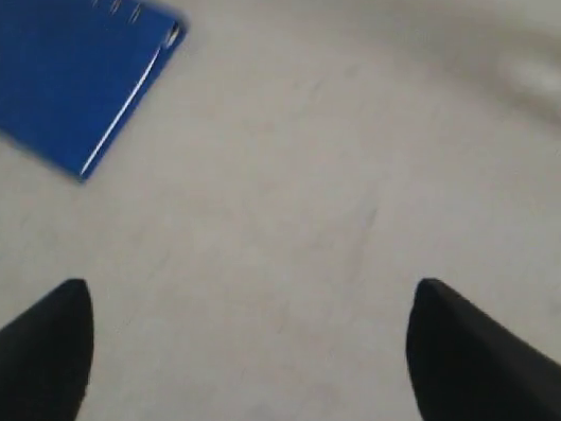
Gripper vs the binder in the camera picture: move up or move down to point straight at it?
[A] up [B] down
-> A
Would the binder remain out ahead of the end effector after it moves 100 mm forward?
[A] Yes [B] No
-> A
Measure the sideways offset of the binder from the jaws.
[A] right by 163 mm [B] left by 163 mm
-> B
